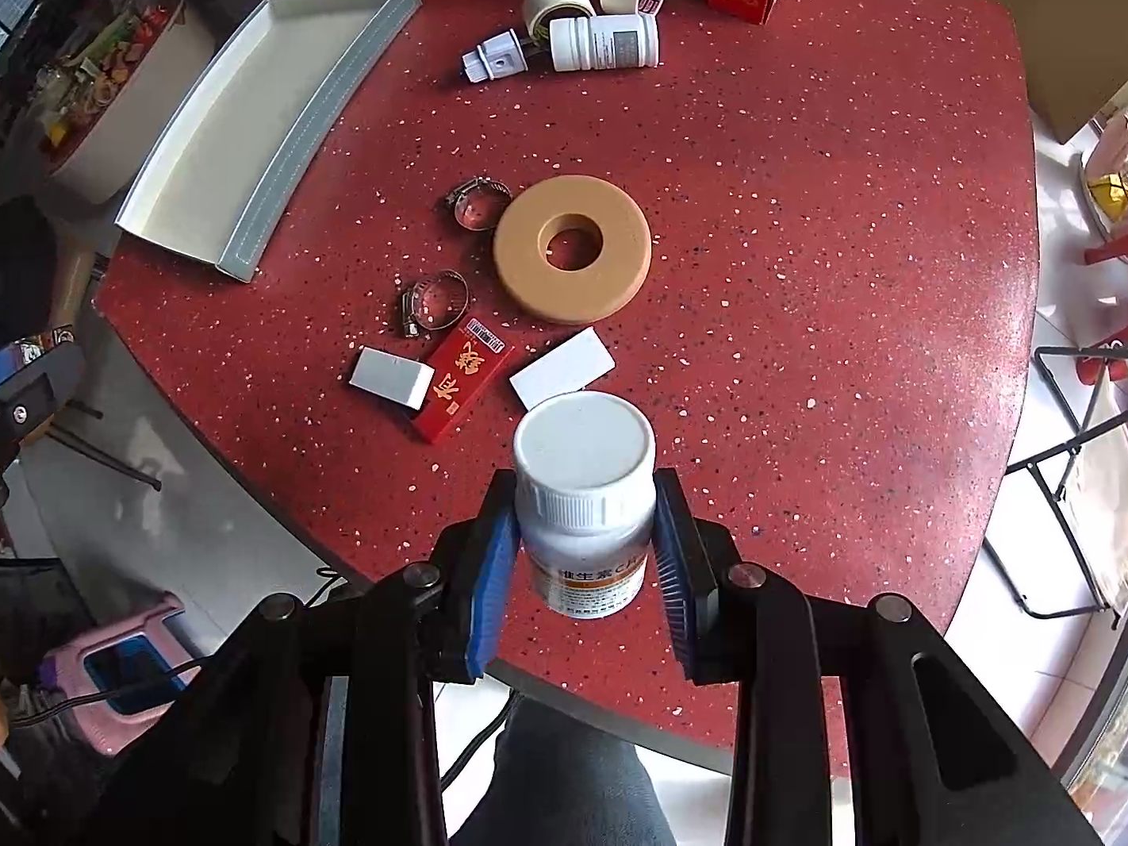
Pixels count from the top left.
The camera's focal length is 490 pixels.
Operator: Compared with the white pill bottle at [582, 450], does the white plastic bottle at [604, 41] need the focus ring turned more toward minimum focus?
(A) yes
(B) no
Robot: B
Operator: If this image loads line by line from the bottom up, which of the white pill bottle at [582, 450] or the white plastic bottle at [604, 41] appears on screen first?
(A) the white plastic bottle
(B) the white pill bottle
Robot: B
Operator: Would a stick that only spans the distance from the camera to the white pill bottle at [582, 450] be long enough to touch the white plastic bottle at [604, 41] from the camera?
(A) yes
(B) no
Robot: B
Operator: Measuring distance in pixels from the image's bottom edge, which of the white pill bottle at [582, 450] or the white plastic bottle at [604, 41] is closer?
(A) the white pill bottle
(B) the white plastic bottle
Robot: A
